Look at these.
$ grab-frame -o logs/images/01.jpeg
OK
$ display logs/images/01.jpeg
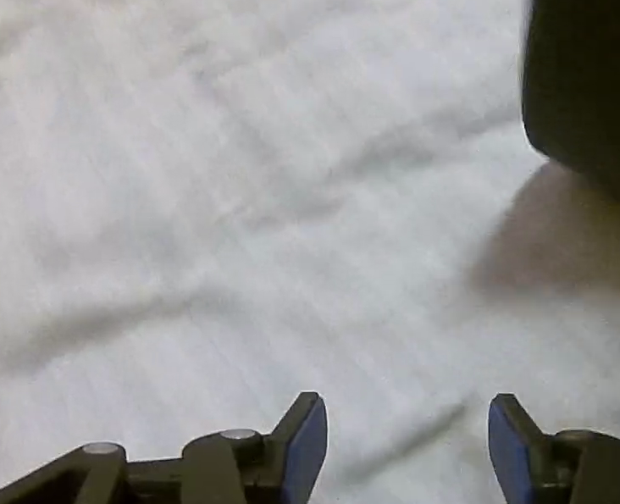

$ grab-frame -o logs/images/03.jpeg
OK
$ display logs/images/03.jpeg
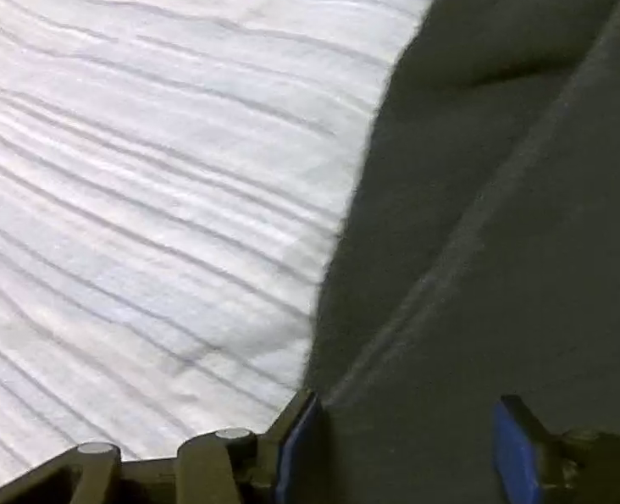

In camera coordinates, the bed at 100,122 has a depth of 11 in.
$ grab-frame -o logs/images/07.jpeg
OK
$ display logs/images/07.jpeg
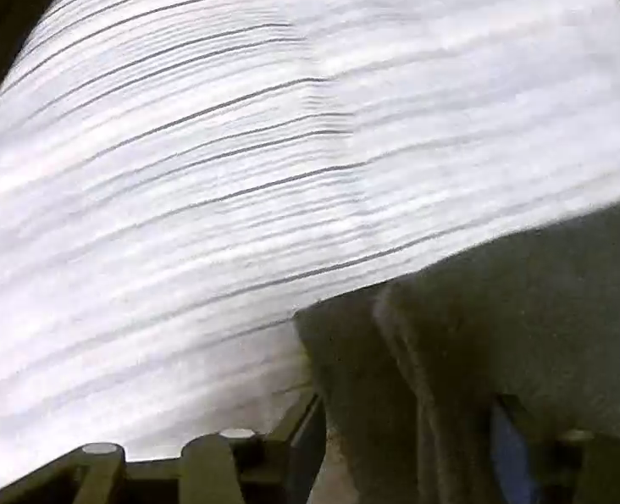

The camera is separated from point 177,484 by 4 in.
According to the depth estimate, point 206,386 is 9 in from the camera.
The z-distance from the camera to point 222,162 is 11 in.
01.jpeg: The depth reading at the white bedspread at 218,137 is 13 in.
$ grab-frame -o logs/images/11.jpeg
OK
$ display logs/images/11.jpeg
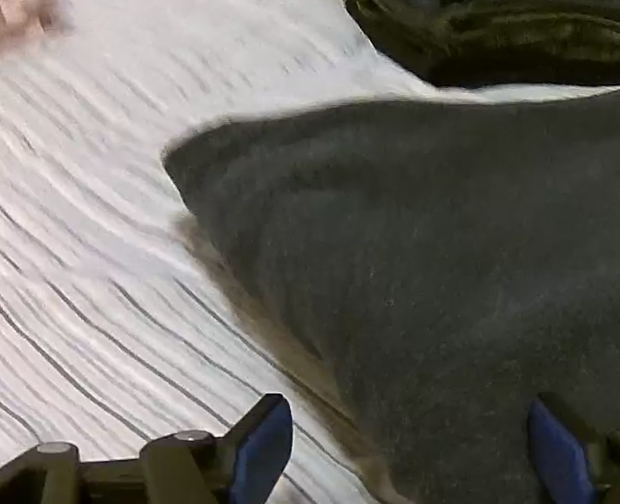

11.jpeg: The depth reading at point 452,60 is 20 in.
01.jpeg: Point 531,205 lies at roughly 12 in from the camera.
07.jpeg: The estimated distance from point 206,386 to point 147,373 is 1 in.
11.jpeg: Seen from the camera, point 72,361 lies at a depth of 9 in.
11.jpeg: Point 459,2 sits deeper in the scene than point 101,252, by 9 in.
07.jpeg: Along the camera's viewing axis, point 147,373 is 9 in out.
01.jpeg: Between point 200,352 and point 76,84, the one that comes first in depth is point 200,352.
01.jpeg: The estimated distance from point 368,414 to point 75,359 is 5 in.
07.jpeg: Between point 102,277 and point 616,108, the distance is 10 in.
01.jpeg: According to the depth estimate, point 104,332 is 11 in from the camera.
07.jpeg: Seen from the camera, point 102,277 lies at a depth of 10 in.
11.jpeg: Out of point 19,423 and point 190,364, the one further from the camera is point 190,364.
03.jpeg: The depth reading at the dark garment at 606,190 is 8 in.
